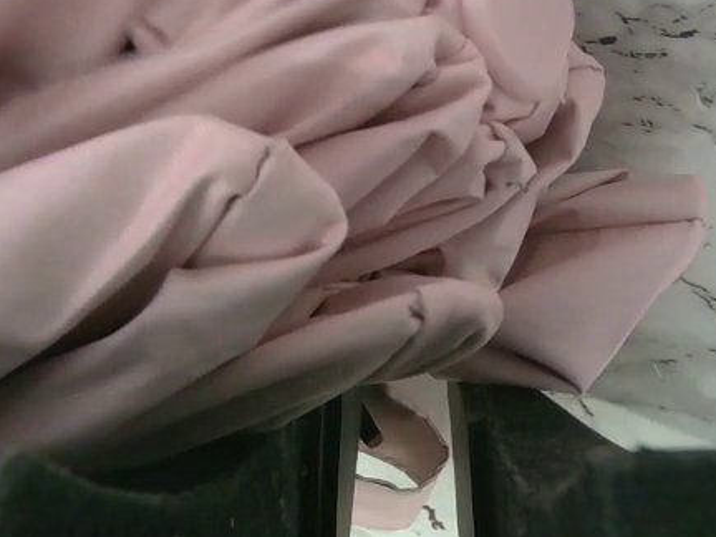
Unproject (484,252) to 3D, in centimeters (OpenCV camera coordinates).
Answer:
(1.6, -0.2, 9.2)

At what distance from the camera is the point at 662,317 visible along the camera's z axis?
0.402 ft

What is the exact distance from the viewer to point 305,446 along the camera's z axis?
9.6 cm

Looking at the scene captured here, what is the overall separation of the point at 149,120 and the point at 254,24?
0.58 inches

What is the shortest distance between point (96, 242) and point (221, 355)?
0.055ft

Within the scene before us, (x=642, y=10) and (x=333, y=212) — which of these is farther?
(x=642, y=10)

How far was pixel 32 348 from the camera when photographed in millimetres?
65

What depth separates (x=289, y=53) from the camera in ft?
0.245

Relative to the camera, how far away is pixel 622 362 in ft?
0.436

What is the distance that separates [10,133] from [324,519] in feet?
0.233

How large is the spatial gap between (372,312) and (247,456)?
2.1 cm

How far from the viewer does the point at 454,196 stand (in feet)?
0.283

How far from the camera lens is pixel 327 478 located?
0.112 metres

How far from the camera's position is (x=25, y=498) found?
3.9 centimetres

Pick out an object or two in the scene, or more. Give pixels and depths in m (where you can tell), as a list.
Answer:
- strap [408,458]
- piled fabric [217,214]: 0.069 m

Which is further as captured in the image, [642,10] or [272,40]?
[642,10]

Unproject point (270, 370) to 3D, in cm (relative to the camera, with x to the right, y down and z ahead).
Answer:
(-0.9, 1.1, 8.0)
